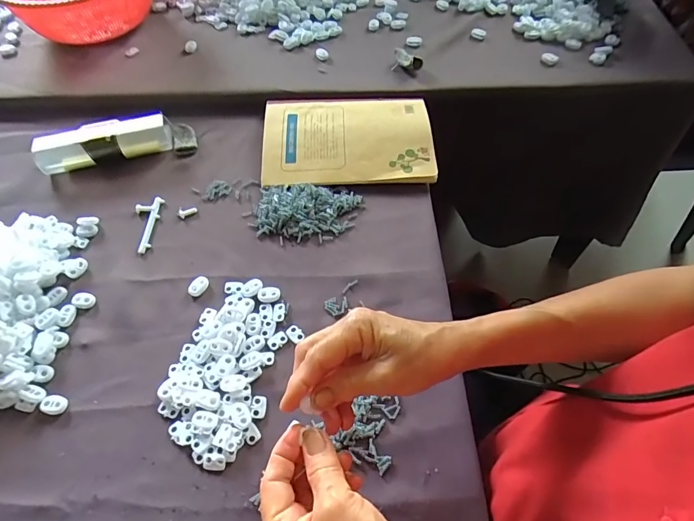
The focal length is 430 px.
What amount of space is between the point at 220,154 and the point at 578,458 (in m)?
0.49

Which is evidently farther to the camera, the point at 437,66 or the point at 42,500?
the point at 437,66

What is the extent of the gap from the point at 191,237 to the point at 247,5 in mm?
428

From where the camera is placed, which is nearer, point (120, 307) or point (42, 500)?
point (42, 500)

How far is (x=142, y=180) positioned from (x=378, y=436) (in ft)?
1.33

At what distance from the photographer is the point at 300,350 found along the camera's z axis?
1.022ft

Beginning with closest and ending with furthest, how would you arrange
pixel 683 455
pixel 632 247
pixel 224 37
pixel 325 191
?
pixel 683 455 < pixel 325 191 < pixel 224 37 < pixel 632 247

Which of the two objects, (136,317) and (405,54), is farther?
(405,54)

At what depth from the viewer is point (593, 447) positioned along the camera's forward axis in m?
0.30

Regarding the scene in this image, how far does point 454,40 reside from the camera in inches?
25.26

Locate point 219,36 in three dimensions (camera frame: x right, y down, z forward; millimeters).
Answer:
(-200, -351, 666)

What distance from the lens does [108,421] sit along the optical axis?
0.37 meters

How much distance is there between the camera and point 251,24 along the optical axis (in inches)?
26.40

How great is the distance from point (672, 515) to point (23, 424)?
47.7 centimetres

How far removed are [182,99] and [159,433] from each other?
16.96 inches

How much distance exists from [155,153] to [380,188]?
0.29 metres

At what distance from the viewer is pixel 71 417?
14.76 inches

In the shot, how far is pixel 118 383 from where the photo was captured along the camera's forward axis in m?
0.39

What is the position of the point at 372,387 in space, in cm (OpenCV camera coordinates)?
(1.7, 8.4, 28.1)

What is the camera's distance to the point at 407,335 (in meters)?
0.28

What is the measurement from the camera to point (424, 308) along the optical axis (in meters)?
0.43

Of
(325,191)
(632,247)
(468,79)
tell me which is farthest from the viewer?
(632,247)

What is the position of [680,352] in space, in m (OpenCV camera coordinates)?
(0.215, 0.059, 0.274)
